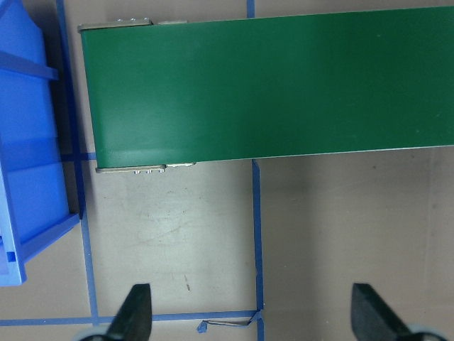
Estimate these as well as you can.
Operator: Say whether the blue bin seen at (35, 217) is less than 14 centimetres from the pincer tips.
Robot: Nope
